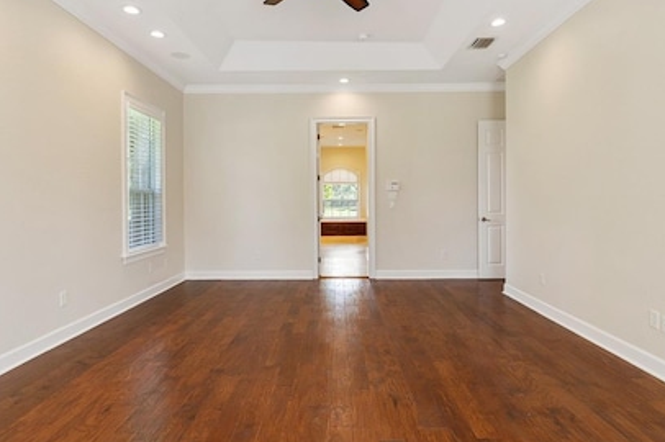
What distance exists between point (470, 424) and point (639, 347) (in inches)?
60.8

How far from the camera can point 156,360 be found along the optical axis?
117 inches

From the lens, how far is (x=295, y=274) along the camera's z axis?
6.01 meters

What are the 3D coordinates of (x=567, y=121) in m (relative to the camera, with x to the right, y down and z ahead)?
(2.11, -0.90, 3.50)

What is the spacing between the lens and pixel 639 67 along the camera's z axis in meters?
2.64

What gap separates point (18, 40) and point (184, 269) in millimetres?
3738

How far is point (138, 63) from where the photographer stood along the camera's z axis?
4.53 meters

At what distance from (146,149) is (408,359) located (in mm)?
3845

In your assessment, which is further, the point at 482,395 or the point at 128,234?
the point at 128,234

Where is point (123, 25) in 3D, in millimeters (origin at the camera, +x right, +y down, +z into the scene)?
(-1981, -1868, 3742)

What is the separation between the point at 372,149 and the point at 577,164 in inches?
115

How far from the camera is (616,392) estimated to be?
2419 mm

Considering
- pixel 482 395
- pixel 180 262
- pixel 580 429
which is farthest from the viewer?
pixel 180 262

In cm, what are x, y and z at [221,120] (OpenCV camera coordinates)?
(-163, -151, 587)

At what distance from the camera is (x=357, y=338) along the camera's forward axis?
343 cm

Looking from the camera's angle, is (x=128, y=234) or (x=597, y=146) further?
(x=128, y=234)

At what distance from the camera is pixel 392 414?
220 centimetres

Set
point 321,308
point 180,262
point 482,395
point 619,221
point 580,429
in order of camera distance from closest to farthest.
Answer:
point 580,429 < point 482,395 < point 619,221 < point 321,308 < point 180,262

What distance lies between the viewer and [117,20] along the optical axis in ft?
11.9

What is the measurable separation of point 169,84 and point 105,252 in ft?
8.51

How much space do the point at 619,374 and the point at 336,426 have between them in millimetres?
1951

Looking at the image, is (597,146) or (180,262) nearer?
(597,146)

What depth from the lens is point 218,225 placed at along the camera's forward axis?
19.7 feet
